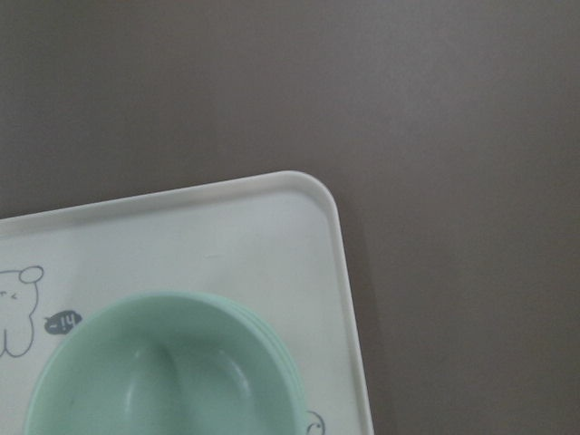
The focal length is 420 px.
Out of the spot at column 26, row 18 and the spot at column 275, row 196, the one further from the camera is the spot at column 26, row 18.
The range from the camera to the spot at column 494, row 149 is eleven inches.
The distance separating the spot at column 345, row 197 and the spot at column 26, row 18 is roughly twelve inches.
In the real scene, the spot at column 494, row 149 and the spot at column 326, row 49 are separated by six inches, point to point.
Looking through the camera, the spot at column 300, row 203 is about twelve inches away.
